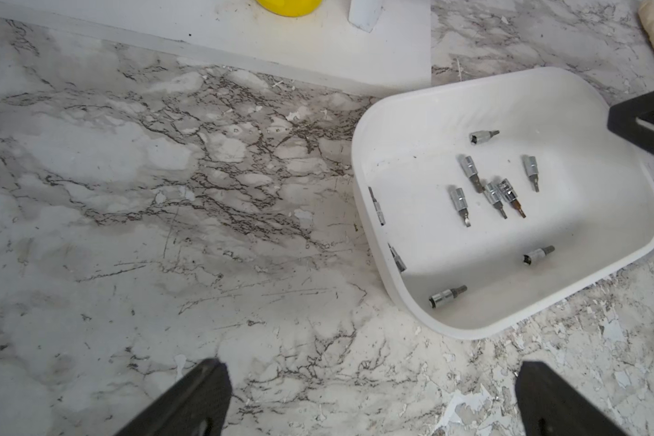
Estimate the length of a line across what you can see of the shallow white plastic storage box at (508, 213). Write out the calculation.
Actual span ~ 16.5 cm
Endpoints: (443, 86), (553, 302)
Apparent span = sqrt((553 - 443)**2 + (302 - 86)**2) = 242 px
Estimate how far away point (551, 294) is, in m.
0.204
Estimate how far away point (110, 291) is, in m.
0.205
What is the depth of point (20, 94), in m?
0.230
